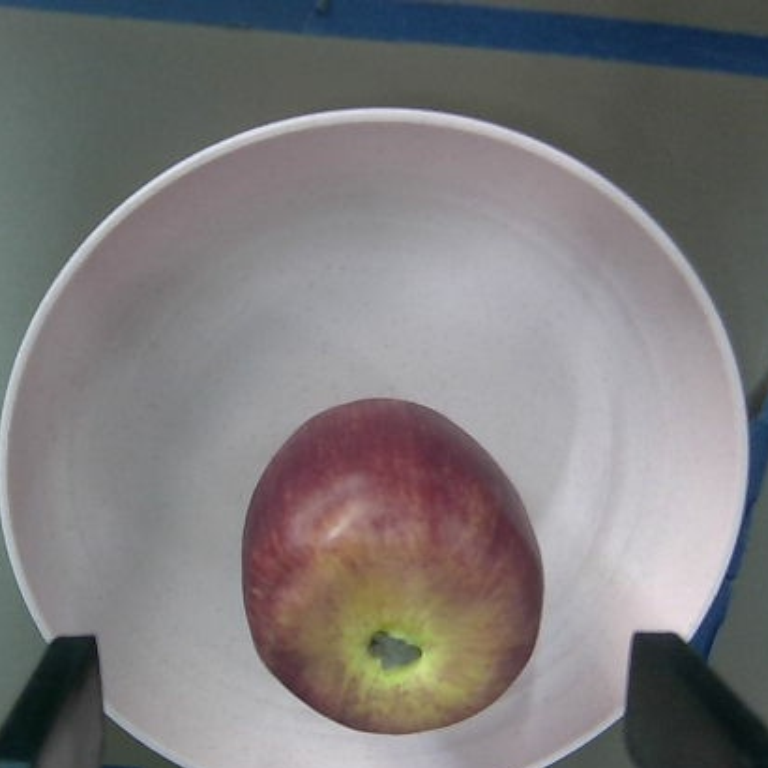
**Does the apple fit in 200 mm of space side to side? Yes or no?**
Yes.

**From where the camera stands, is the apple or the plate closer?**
The apple is in front.

